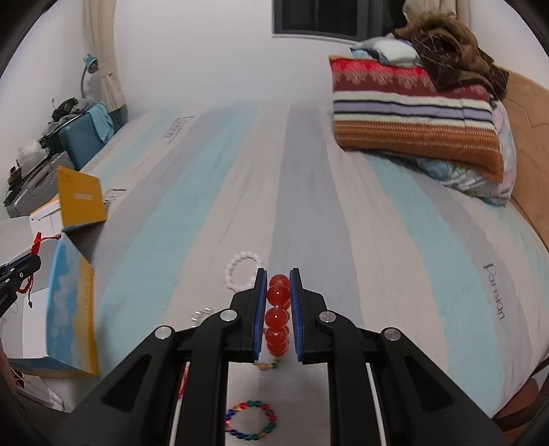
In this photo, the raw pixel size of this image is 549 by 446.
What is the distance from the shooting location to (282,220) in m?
0.434

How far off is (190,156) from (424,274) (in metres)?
0.751

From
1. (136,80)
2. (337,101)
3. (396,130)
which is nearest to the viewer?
(396,130)

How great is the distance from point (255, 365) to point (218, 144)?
0.705 m

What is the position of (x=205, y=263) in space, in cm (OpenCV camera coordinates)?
(-13.1, 7.0, 34.6)

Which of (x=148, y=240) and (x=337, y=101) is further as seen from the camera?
(x=337, y=101)

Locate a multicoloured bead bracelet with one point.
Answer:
(252, 420)

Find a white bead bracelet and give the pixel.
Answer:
(240, 271)

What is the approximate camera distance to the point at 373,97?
1.929 feet

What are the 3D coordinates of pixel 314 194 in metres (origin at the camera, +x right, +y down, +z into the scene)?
(0.081, -0.071, 0.507)

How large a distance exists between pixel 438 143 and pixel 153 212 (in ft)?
2.793

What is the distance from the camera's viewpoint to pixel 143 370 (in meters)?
0.044

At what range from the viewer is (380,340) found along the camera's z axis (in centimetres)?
6.1

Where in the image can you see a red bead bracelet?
[277, 315]

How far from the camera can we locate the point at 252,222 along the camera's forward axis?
0.429 meters

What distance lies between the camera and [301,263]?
354 millimetres

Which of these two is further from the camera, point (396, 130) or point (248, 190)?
point (396, 130)

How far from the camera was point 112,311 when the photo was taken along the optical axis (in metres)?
0.255

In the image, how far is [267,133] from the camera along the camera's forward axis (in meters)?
0.771

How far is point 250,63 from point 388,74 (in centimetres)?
69.3
